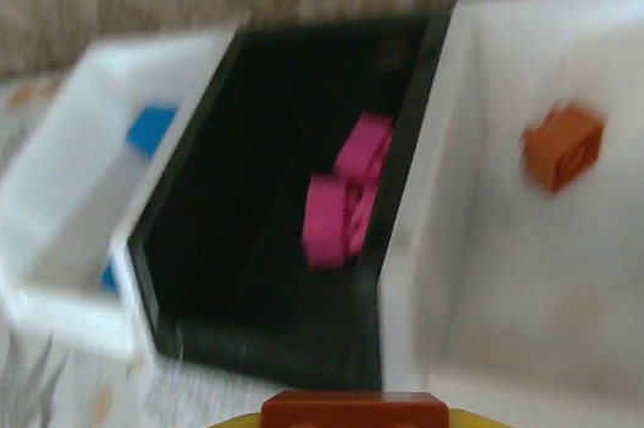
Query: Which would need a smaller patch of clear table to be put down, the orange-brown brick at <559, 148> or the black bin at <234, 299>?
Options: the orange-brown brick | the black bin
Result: the orange-brown brick
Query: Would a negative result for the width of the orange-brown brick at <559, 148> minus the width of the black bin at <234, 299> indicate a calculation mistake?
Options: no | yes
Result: no
